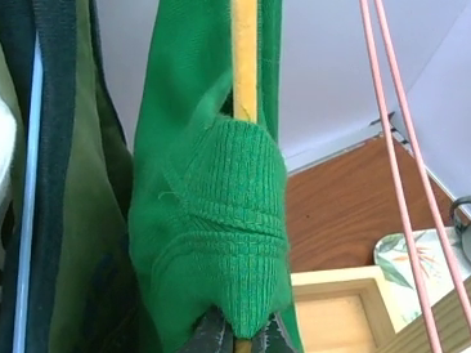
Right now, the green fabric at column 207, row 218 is 4 centimetres from the gripper tips.
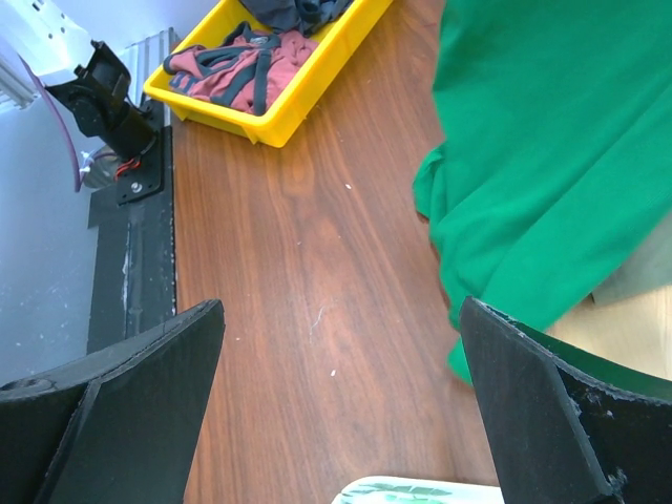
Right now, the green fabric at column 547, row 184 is 23 centimetres from the gripper tips.
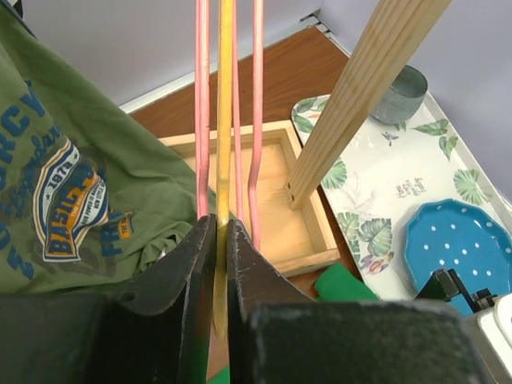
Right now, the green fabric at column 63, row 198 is 31 centimetres from the gripper tips.
